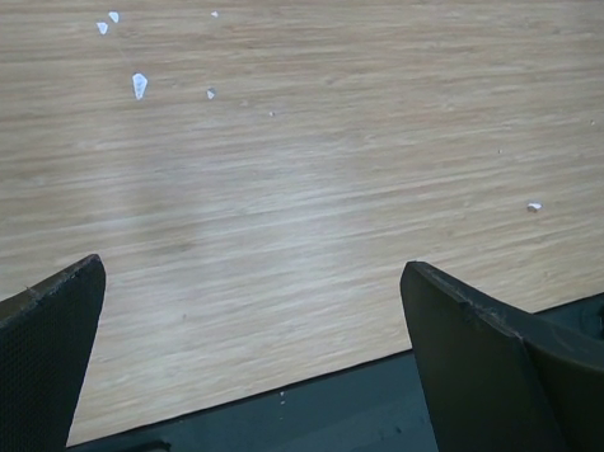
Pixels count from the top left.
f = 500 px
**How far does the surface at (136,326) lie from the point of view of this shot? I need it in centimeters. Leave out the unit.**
32.2

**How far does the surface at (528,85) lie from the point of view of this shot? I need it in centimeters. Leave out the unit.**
44.0

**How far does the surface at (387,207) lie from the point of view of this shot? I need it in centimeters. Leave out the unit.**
39.2

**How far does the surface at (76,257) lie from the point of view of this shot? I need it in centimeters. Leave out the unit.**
30.4

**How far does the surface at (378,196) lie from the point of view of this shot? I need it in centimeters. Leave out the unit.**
38.8

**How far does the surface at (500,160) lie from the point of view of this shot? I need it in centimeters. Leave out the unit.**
43.3

